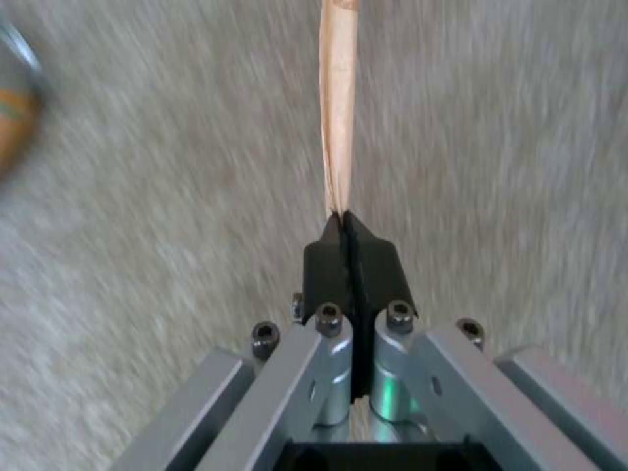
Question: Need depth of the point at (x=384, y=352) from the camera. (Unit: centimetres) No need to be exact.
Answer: 9 centimetres

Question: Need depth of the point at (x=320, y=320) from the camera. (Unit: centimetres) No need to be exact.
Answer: 9 centimetres

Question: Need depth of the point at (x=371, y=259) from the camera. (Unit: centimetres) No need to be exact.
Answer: 11 centimetres

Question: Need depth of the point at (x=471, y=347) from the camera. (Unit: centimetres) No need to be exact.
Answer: 8 centimetres

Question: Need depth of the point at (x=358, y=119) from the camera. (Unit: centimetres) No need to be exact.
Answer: 15 centimetres

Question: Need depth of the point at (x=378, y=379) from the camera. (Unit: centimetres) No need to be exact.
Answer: 10 centimetres

